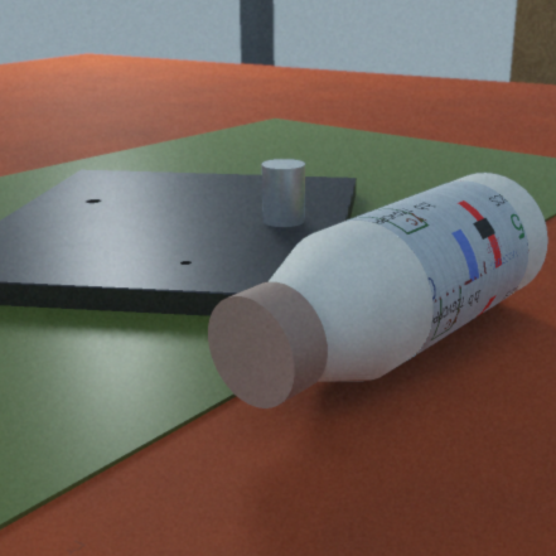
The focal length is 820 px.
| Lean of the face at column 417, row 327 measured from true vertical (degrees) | 4 |
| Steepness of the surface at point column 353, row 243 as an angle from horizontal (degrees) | 25 |
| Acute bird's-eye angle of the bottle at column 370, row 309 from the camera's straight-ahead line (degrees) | 42 |
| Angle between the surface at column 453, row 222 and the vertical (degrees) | 56 |
